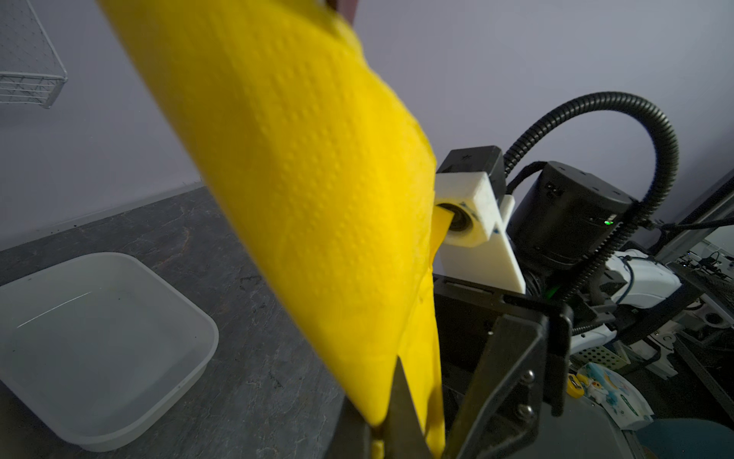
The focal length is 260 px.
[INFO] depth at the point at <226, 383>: 39 centimeters
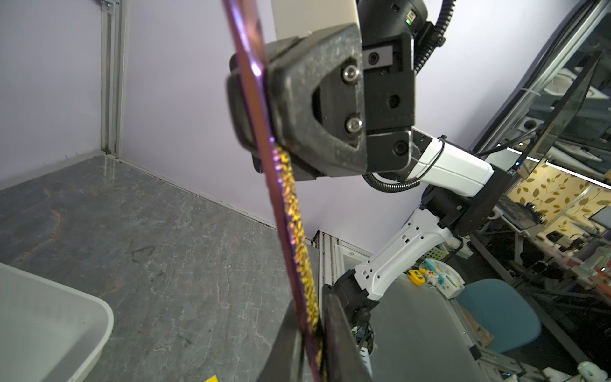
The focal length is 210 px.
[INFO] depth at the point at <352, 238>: 81 centimeters
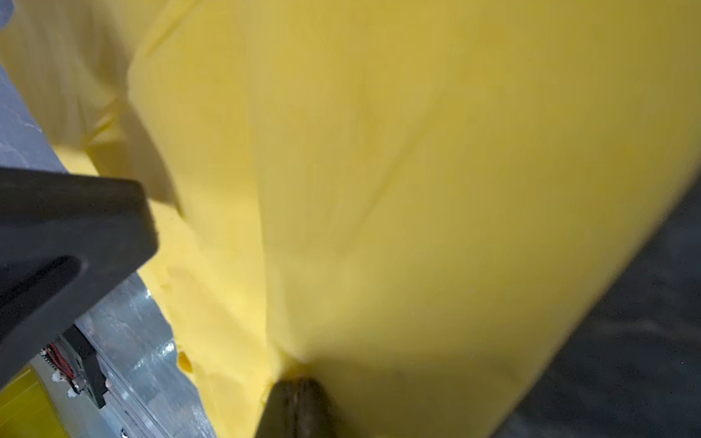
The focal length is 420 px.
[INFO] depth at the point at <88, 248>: 8 centimeters
